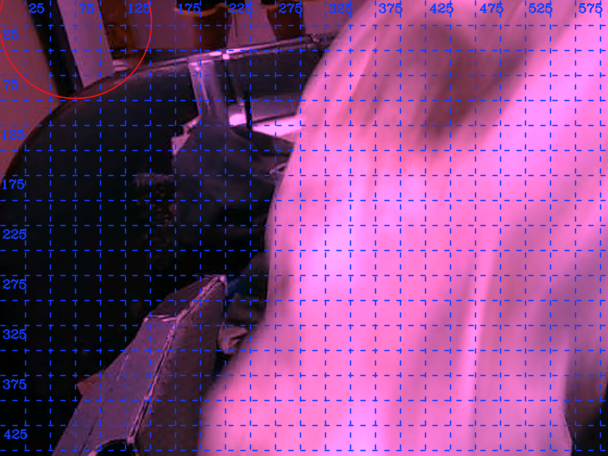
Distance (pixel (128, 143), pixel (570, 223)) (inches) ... 11.7
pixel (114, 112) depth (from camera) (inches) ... 12.6
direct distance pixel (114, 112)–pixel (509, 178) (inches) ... 11.7
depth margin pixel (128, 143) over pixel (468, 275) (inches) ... 10.0
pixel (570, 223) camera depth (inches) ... 2.5
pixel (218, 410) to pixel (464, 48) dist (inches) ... 3.0
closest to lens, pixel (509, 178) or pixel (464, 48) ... pixel (509, 178)
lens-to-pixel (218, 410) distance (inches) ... 3.4
